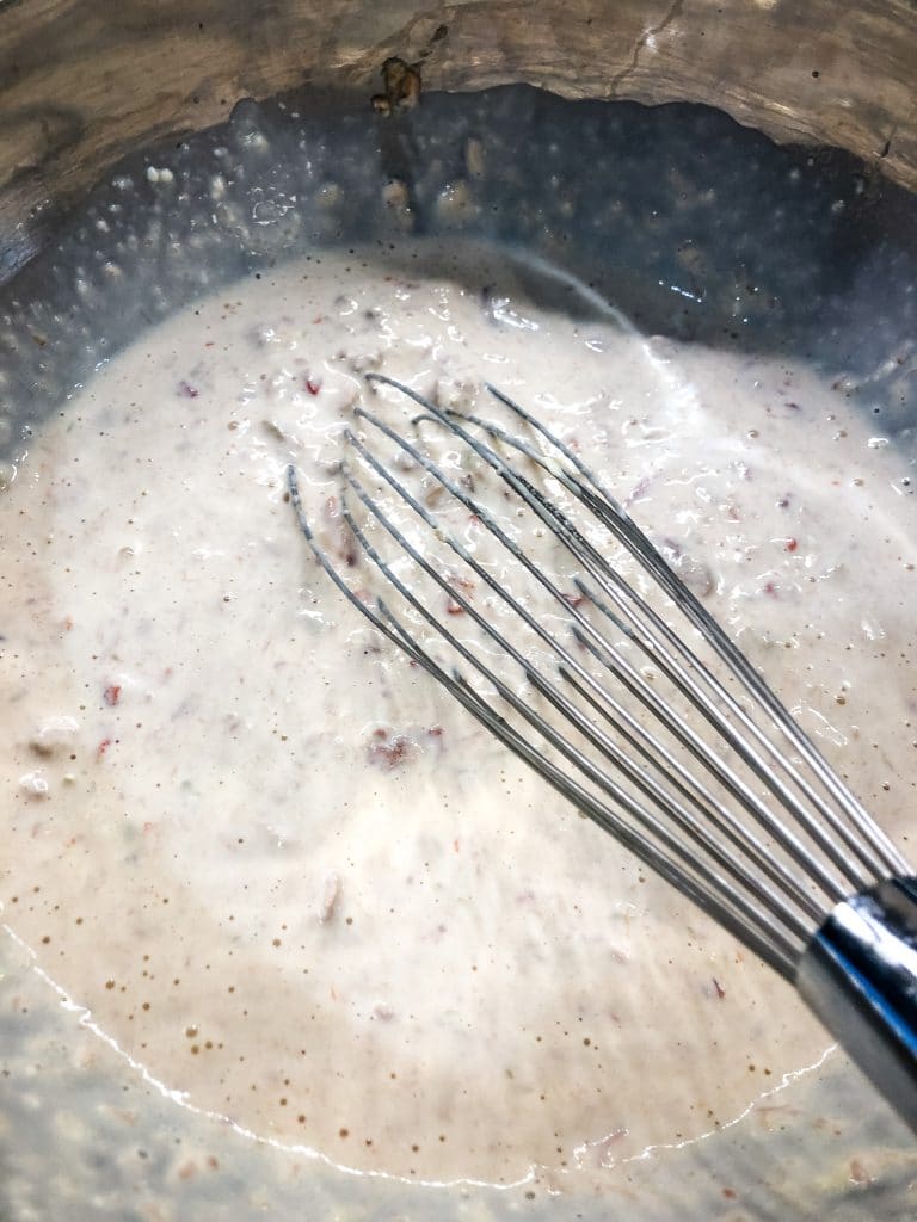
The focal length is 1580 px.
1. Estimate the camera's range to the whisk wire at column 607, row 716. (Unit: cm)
31 cm
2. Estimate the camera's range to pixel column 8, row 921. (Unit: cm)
29 cm
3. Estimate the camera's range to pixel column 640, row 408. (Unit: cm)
34 cm
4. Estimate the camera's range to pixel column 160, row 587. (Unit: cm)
32 cm
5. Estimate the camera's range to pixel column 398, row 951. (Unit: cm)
29 cm
